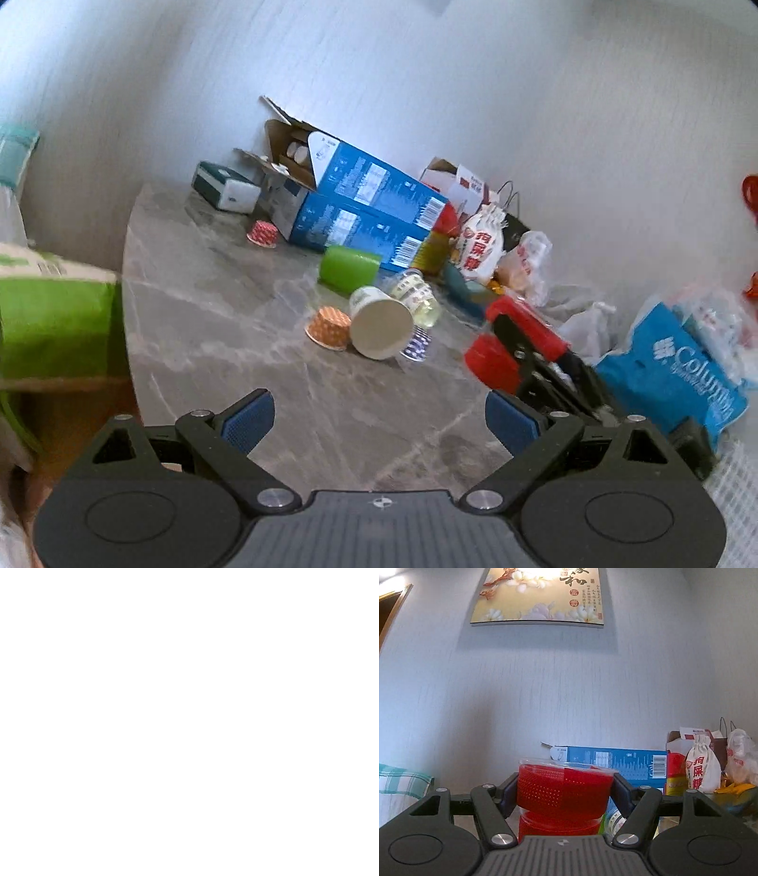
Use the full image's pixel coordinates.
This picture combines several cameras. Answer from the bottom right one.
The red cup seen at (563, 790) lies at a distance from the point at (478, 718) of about 84.8 cm.
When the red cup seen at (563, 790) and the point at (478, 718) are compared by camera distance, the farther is the point at (478, 718).
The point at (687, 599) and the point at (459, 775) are 170.7 cm apart.
